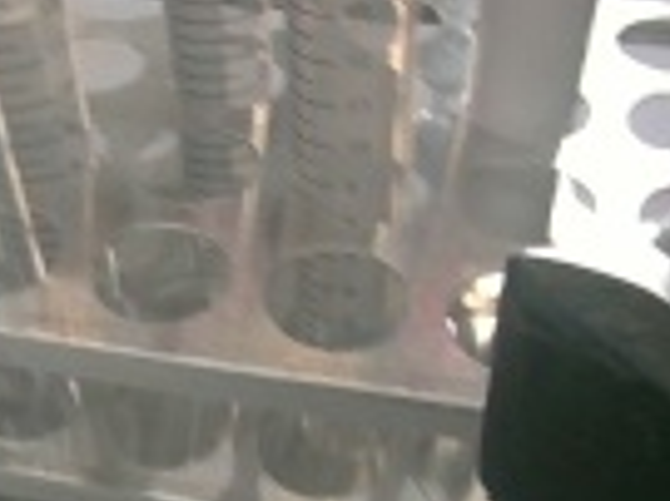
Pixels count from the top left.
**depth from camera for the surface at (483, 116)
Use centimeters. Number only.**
16.9

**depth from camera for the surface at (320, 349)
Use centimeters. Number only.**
13.5

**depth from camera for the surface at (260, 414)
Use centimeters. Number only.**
14.6

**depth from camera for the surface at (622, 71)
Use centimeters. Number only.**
18.7

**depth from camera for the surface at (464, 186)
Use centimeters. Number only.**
16.1

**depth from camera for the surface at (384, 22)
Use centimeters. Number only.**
13.6

